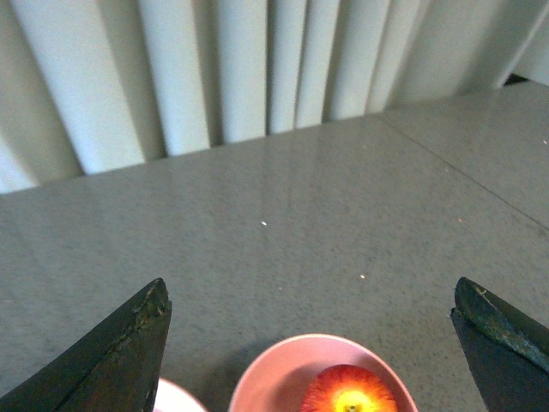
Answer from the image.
Gripper-to-bowl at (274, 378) alignment offset, please. 0.3 inches left and 7.1 inches down
Where is the apple left-right relative to the gripper fingers, and how far? 1.7 inches right
Distance from the jaw tips to the bowl along the approach axis? About 3.5 inches
up or down, gripper frame, gripper line to the apple, how far 6.3 inches down
How much does the wrist need to advance for the fingertips to be even with the apple? About 2.5 inches
